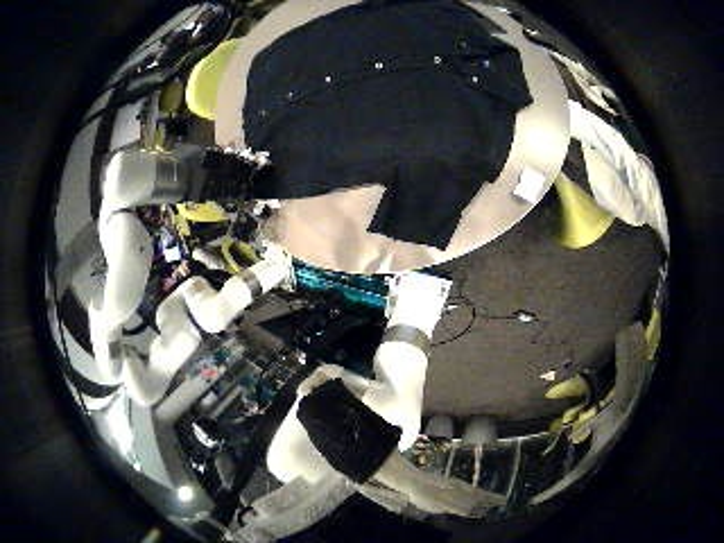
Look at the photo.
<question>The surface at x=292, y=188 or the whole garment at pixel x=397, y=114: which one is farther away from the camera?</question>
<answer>the surface at x=292, y=188</answer>
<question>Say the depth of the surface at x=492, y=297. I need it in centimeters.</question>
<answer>94.8 cm</answer>
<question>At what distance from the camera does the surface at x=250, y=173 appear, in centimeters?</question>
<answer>28.2 cm</answer>
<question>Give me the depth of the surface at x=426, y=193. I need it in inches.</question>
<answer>9.0 in</answer>
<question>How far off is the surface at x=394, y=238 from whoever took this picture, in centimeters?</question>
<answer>28.3 cm</answer>
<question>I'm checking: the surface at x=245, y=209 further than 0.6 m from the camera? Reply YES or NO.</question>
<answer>NO</answer>
